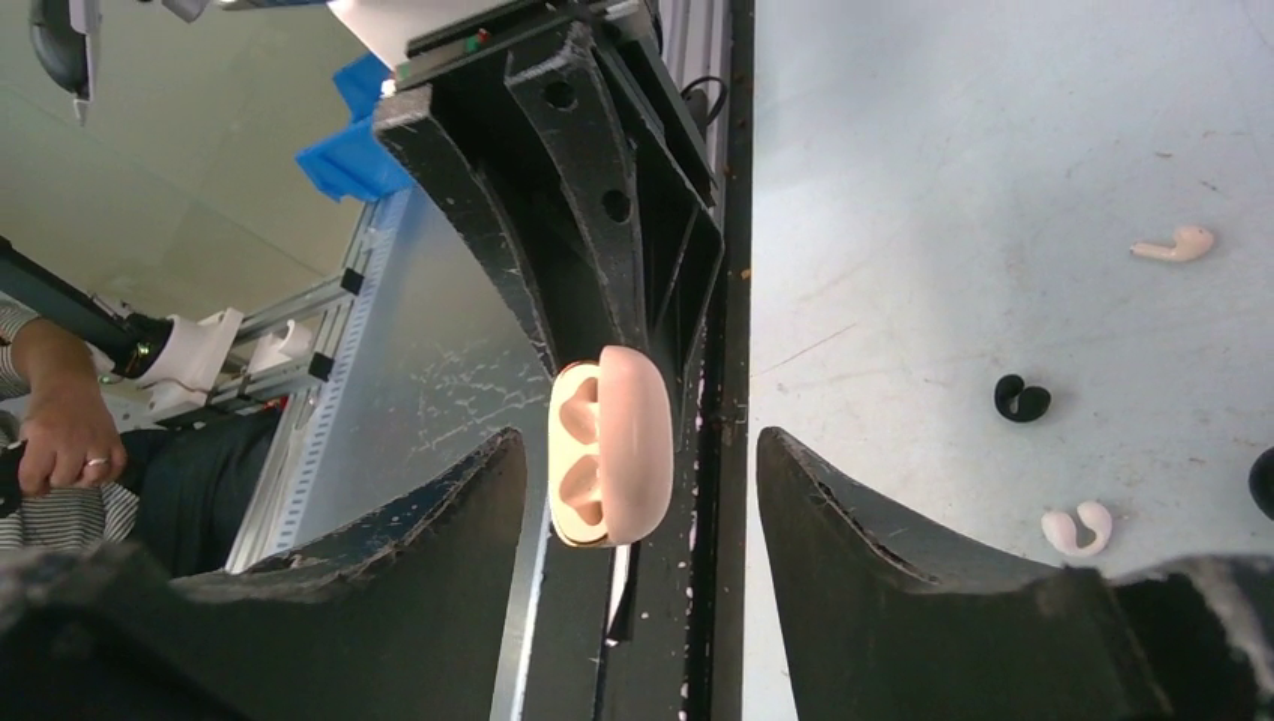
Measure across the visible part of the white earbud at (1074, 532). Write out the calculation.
Real size: about 2.8 cm
Endpoints: (1047, 540), (1112, 522)
Size in the image = sqrt((1112 - 1047)^2 + (540 - 522)^2) = 67 px
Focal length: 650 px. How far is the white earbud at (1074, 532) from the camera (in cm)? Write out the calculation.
Depth = focal length * real size / size in the image = 650 * 2.8 / 67 = 27.2 cm
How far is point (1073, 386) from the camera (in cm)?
32.5
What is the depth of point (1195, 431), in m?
0.289
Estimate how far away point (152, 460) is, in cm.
88.9
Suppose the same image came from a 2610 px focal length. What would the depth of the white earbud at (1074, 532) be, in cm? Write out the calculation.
Depth = focal length * real size / size in the image = 2610 * 2.8 / 67 = 109.1 cm
